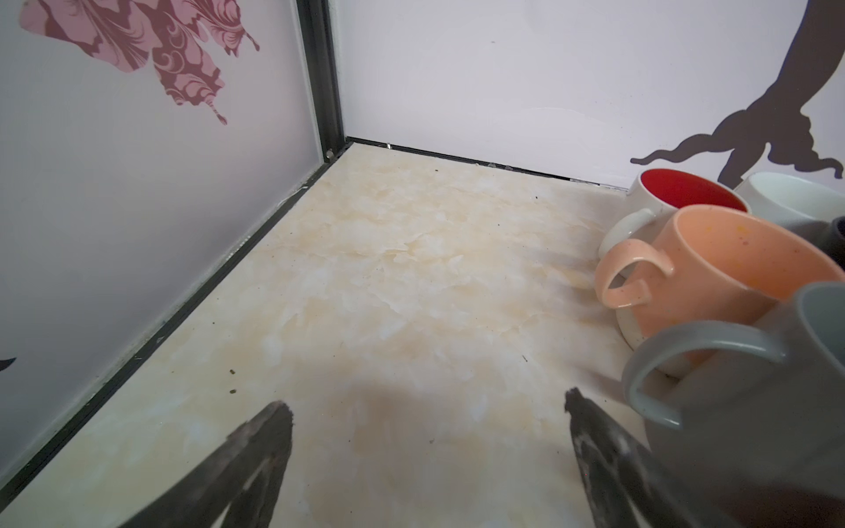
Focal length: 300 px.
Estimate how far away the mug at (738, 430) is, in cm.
14.0
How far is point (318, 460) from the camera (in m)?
0.171
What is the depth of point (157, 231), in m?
0.263
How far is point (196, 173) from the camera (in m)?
0.288
